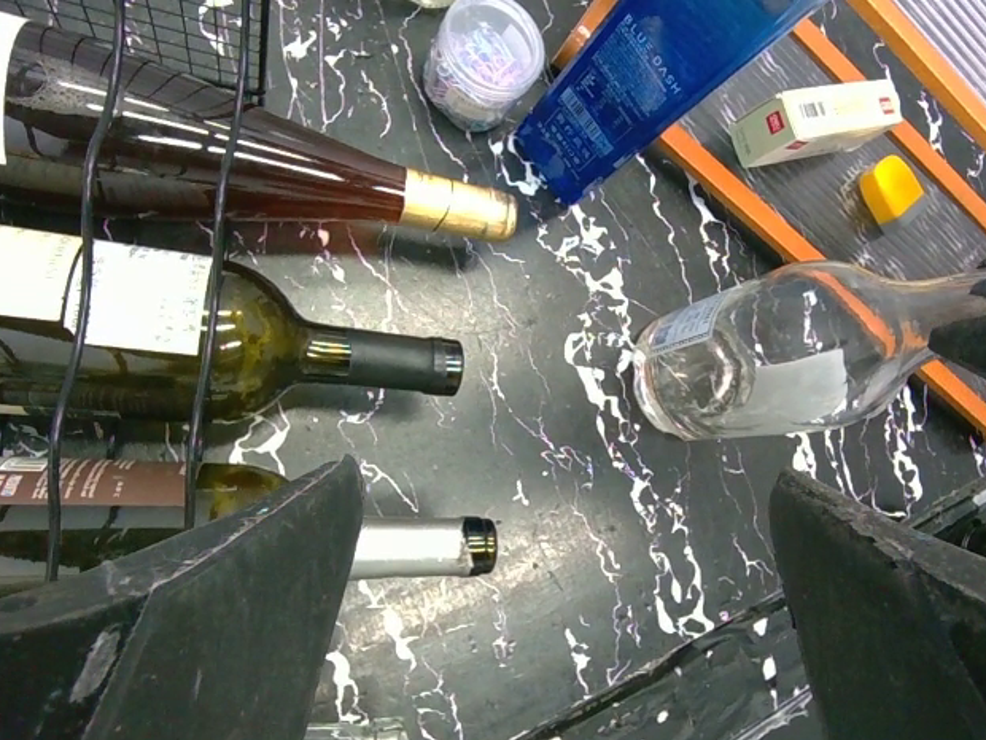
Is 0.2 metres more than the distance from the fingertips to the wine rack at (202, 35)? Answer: No
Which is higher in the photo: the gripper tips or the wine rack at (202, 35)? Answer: The wine rack at (202, 35)
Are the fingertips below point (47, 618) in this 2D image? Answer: No
